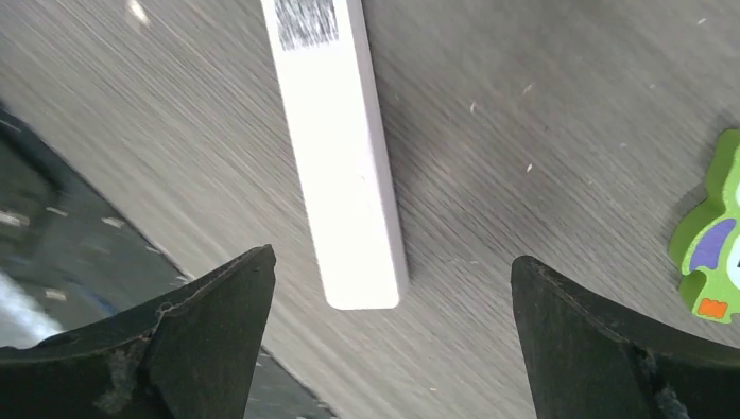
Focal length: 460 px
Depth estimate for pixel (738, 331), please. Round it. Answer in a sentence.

I'd estimate 18 centimetres.

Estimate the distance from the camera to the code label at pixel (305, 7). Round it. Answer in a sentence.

The code label at pixel (305, 7) sits about 18 centimetres away.

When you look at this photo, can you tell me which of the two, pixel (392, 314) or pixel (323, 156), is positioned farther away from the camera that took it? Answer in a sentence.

Pixel (392, 314) is farther.

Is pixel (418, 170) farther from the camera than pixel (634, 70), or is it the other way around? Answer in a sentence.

I think pixel (418, 170).

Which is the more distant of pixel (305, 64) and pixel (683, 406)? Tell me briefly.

Pixel (305, 64), I'd say.

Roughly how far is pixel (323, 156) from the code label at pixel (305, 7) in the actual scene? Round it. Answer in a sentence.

That's roughly 6 centimetres.

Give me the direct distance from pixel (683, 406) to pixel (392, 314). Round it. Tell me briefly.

Somewhere around 18 centimetres.

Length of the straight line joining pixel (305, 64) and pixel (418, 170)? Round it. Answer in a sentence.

I get 6 centimetres.

